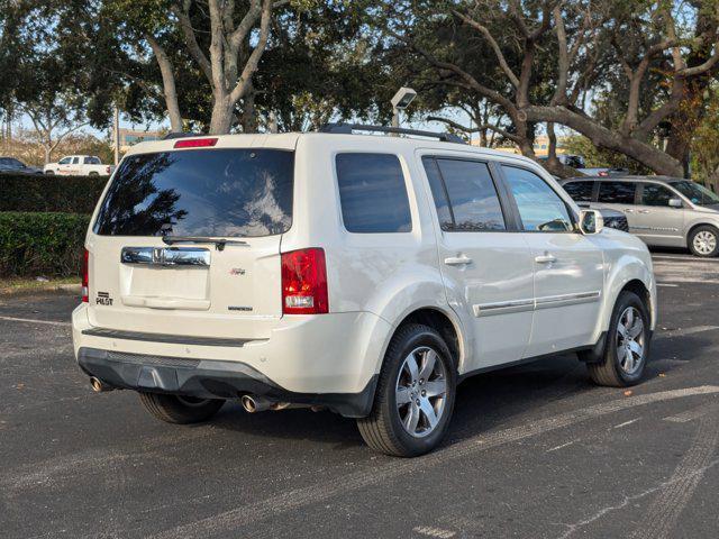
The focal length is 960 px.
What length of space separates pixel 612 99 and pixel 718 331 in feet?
106

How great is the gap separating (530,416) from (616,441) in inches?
32.4

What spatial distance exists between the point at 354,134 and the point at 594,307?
253cm

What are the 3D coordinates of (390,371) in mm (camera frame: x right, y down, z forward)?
(166, 547, 5176)

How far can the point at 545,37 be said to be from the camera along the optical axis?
33969mm

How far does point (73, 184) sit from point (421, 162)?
1438cm

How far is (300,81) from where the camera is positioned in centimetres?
2905

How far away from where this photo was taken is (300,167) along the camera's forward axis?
5.02 metres

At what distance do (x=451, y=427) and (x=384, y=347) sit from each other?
1.30m

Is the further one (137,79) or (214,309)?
(137,79)

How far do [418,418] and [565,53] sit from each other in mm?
24040

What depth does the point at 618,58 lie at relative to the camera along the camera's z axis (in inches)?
1297

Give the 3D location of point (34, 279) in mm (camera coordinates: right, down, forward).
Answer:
(-4951, 145, 14641)

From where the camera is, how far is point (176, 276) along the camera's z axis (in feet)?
17.0

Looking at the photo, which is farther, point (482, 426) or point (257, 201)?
point (482, 426)

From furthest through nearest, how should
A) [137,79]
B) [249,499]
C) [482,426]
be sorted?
1. [137,79]
2. [482,426]
3. [249,499]

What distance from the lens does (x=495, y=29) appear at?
101ft

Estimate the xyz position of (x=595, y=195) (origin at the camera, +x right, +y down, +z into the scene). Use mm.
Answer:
(5537, -1723, 22516)

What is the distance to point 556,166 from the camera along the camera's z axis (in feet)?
103

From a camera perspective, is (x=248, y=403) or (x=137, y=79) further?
(x=137, y=79)

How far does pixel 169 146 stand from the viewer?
5.55m

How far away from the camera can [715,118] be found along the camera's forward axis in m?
31.5

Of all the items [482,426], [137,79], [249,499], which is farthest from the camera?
[137,79]
